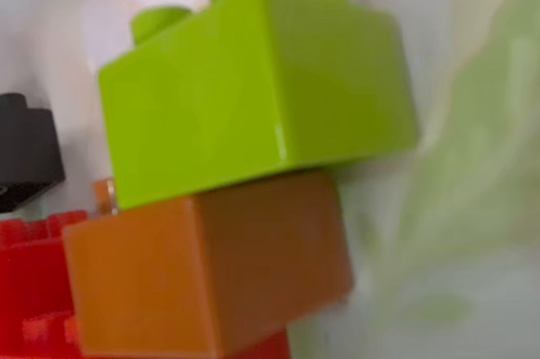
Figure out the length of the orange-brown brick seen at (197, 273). Estimated 46 mm.
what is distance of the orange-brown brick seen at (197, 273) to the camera Roughly 78 mm from the viewpoint.
